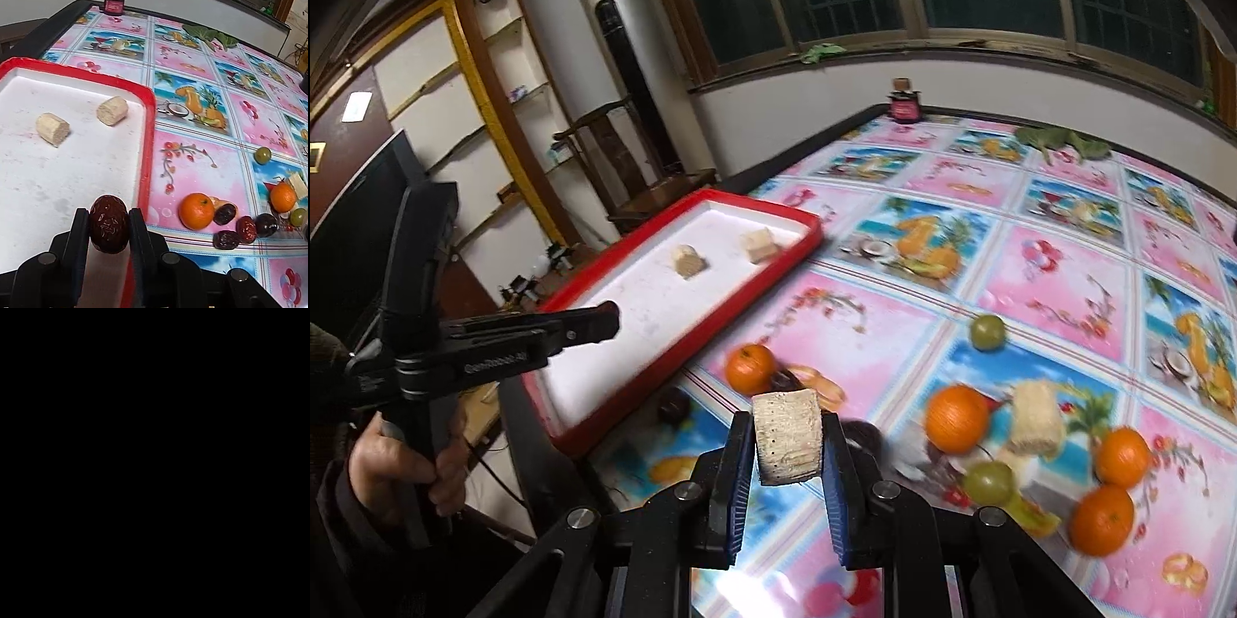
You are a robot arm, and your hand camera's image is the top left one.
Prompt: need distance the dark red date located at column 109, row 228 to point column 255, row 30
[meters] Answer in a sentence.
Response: The distance separating the dark red date located at column 109, row 228 and point column 255, row 30 is roughly 1.624 meters.

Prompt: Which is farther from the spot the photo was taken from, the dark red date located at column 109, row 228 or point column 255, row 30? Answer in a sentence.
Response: Depth comparison of the dark red date located at column 109, row 228 and point column 255, row 30: the farther is point column 255, row 30.

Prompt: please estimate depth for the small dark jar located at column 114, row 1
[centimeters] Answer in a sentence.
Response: The depth of the small dark jar located at column 114, row 1 is 52.3 centimeters.

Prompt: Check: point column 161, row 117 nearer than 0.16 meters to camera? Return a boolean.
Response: false

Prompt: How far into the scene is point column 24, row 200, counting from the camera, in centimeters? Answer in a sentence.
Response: The range from the camera to point column 24, row 200 is 16.8 centimeters.

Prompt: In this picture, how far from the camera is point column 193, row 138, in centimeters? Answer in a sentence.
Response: In this image, the depth of point column 193, row 138 is roughly 29.2 centimeters.

